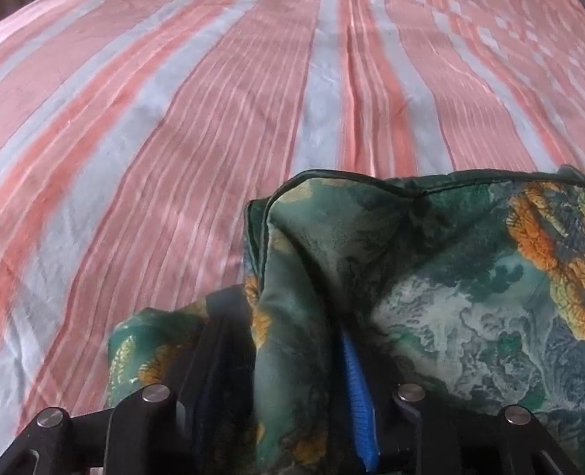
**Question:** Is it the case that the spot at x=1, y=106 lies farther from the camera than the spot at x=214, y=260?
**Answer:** yes

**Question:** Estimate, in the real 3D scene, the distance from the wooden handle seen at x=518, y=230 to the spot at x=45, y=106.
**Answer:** I can't spot any wooden handle.

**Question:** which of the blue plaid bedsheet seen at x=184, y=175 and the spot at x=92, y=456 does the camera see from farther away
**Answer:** I don't see any blue plaid bedsheet in this image.

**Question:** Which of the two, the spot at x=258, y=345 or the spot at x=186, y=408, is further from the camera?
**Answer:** the spot at x=258, y=345

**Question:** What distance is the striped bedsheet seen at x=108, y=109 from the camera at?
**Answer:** 214mm

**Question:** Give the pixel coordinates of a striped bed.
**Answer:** x=178, y=151

